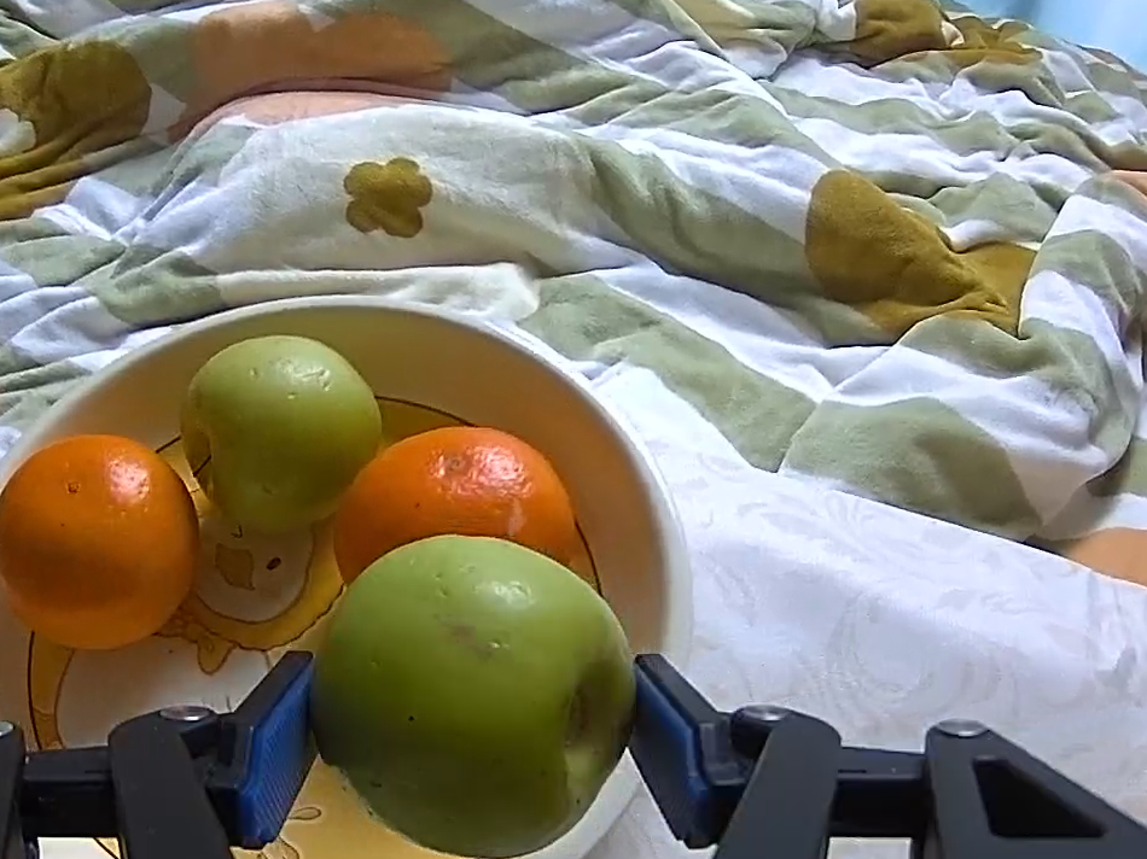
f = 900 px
Prompt: If you numbered the green apple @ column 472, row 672 and the small orange fruit @ column 91, row 536 from right to left, which would get number 1: the small orange fruit @ column 91, row 536 or the green apple?
[A] the green apple [B] the small orange fruit
Response: A

Prompt: If the small orange fruit @ column 91, row 536 were shoved to the left across the picture, would it head toward the edge or the middle?
[A] the edge [B] the middle
Response: A

